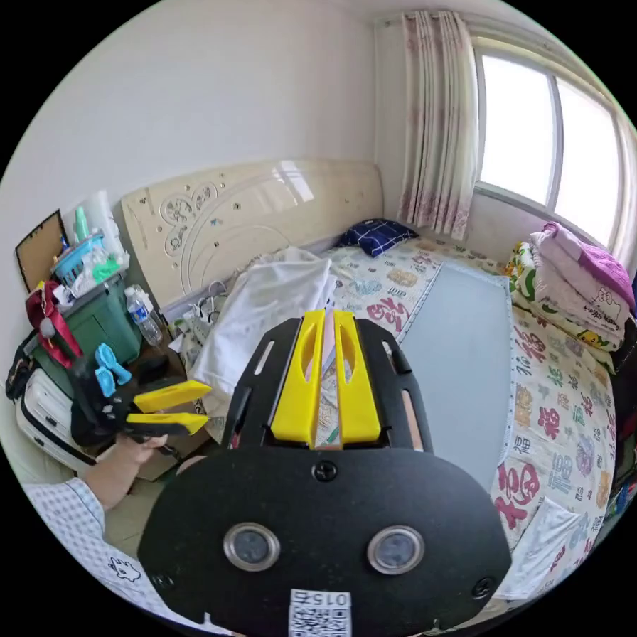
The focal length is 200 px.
| point (435, 194) camera range | 52.1 inches |
| viewer distance to point (296, 215) | 43.8 inches |
| range to point (309, 168) | 41.8 inches |
| camera depth of point (376, 284) | 38.2 inches |
| point (362, 272) z-depth | 42.0 inches |
| camera range to point (433, 288) | 37.4 inches |
